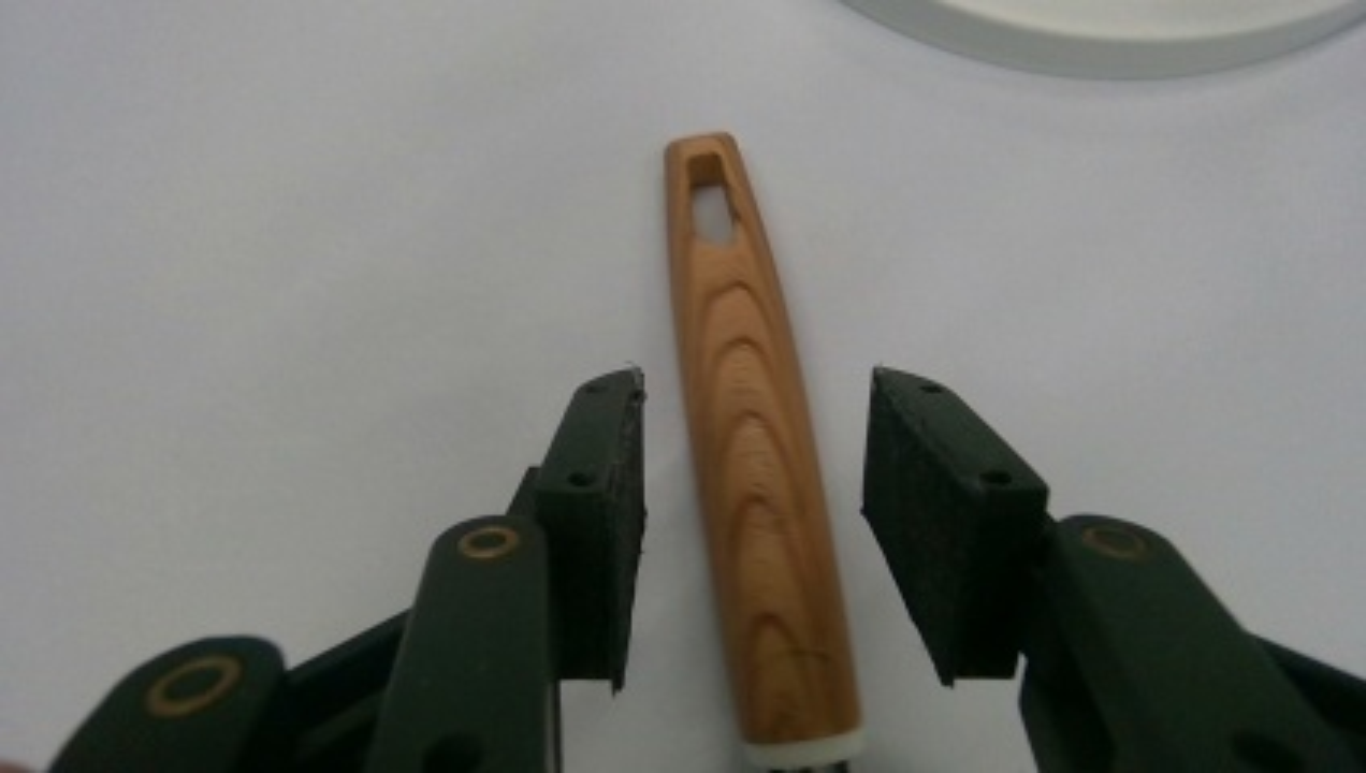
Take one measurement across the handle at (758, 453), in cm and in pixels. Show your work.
Real size ≈ 2.3 cm
Edges: (695, 464), (812, 445)
Size in pixels = √((812 - 695)² + (464 - 445)²) = 119 px
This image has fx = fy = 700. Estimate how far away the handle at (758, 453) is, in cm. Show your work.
Depth = focal length · real size / size in pixels = 700 · 2.3 / 119 = 13.5 cm
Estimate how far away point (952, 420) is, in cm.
8.4
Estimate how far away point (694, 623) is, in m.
0.14
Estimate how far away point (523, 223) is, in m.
0.16
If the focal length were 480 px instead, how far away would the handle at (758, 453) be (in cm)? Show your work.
Depth = focal length · real size / size in pixels = 480 · 2.3 / 119 = 9.3 cm
